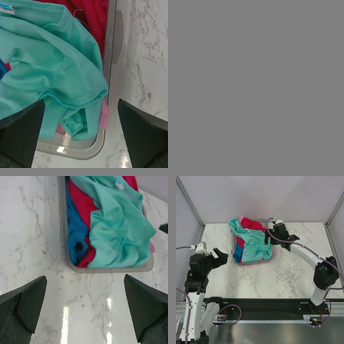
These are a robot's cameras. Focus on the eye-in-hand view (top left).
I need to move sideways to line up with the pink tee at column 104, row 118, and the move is 3.7 centimetres to the right.
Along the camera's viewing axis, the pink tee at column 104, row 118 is 21.5 centimetres out.
